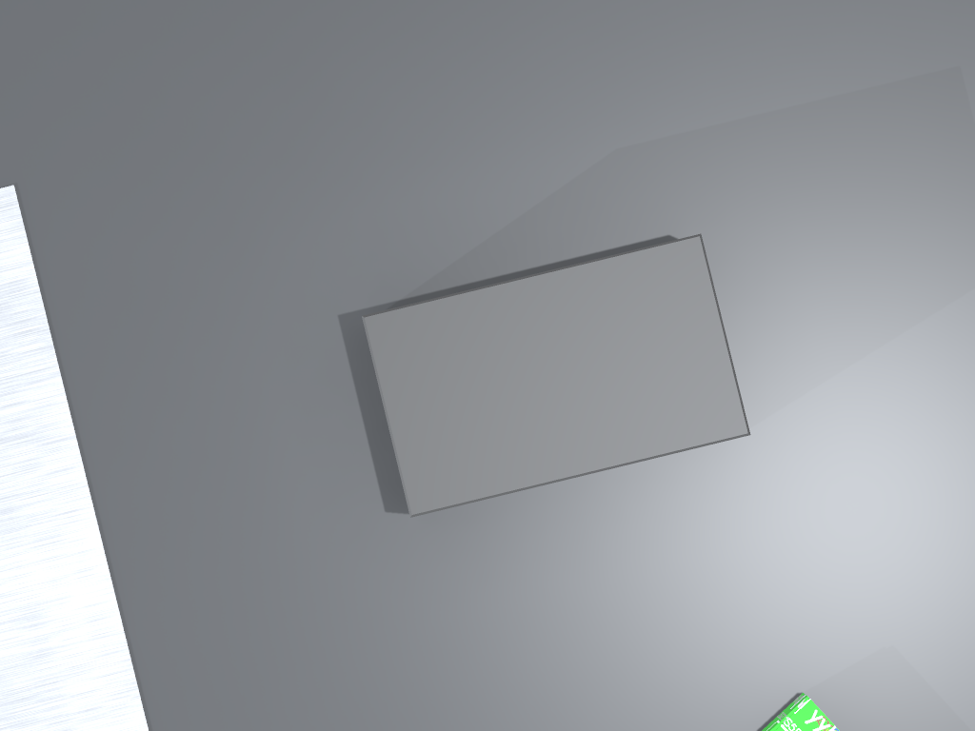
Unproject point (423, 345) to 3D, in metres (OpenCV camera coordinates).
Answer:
(-0.022, -0.007, 0.867)

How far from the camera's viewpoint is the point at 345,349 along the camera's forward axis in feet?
2.99

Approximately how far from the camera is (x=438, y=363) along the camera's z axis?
34.13 inches

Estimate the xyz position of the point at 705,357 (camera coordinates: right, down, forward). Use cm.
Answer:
(7.4, -0.3, 86.7)

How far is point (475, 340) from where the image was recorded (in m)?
0.87

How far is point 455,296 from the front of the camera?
2.847 ft

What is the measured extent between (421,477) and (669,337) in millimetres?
97

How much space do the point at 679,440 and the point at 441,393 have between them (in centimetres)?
8.2

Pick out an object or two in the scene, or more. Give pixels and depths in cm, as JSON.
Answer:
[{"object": "box", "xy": [555, 375], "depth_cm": 86.7}]

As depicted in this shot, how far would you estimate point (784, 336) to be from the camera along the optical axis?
2.992ft

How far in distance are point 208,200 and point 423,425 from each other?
121 mm

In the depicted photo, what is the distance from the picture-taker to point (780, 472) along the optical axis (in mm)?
910

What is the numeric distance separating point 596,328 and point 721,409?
0.05 meters

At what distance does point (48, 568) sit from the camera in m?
0.91

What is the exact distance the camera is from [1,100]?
91.5cm
